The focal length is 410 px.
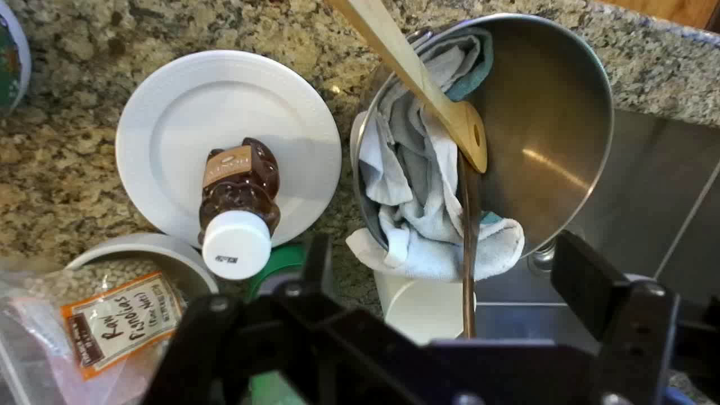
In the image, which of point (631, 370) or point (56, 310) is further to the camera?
point (56, 310)

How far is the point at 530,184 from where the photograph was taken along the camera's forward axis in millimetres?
378

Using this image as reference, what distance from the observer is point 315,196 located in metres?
0.407

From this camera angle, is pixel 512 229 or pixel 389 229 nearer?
pixel 389 229

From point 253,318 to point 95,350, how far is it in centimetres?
26.4

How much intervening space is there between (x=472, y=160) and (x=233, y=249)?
20.8cm

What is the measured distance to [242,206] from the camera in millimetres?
271

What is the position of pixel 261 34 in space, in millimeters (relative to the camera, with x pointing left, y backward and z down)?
(84, -343, -141)

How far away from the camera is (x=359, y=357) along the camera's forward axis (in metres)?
0.083

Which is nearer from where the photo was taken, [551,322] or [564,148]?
[564,148]

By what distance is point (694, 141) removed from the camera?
0.710 m

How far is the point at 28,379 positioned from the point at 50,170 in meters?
0.172

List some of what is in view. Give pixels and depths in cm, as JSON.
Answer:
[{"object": "silver dish", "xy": [546, 112], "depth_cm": 35.6}, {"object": "wooden spoon", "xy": [410, 67], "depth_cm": 22.7}]

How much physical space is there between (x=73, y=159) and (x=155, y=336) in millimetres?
164

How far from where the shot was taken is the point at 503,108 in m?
0.386

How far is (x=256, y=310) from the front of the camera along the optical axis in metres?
0.114

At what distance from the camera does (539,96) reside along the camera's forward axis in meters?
0.352

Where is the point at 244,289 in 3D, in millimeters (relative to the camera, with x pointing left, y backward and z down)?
(127, -443, 93)
